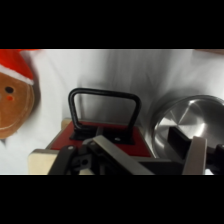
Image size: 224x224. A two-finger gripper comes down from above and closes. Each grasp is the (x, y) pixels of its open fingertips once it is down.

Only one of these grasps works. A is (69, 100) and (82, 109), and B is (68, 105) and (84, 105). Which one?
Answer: B

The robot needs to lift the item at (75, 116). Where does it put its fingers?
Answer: [[103, 80], [105, 101]]

